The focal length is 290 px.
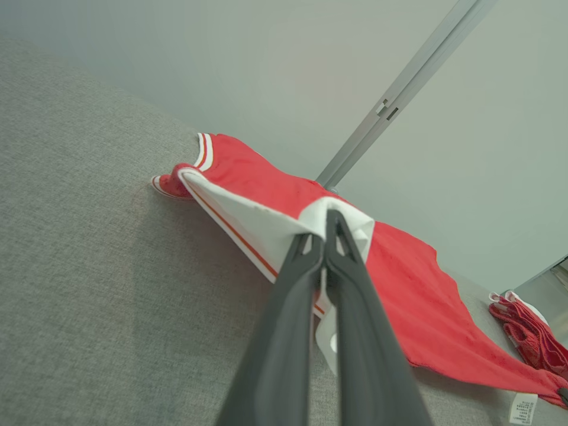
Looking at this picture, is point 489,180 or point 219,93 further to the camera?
point 489,180

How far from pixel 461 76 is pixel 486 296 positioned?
1.491 ft

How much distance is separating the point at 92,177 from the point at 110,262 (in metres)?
0.07

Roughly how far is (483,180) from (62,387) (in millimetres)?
900

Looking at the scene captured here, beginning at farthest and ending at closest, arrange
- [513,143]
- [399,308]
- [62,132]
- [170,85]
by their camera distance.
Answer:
[513,143] > [170,85] > [399,308] > [62,132]

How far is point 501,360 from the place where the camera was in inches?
10.88

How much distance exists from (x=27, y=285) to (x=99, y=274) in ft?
0.10

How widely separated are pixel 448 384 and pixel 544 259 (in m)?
1.06

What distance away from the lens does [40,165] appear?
19.6 cm

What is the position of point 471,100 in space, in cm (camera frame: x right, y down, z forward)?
(42.6, -25.6, 60.5)

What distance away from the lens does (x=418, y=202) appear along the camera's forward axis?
0.78 metres

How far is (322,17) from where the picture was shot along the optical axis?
506 mm

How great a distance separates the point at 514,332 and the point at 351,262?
47.5 centimetres

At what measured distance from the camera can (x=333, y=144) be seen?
66.1 cm

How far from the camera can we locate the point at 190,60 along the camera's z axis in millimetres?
555

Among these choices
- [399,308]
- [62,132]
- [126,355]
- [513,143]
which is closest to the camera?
[126,355]

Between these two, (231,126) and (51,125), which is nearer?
(51,125)

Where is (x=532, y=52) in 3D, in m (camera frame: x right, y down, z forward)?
(0.529, -0.343, 0.537)

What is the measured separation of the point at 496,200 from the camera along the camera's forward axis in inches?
30.82

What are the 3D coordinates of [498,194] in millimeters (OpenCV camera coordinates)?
(618, -53, 767)

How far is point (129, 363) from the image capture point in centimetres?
14.7

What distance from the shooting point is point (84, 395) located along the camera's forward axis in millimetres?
132

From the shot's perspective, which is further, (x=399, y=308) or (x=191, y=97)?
(x=191, y=97)
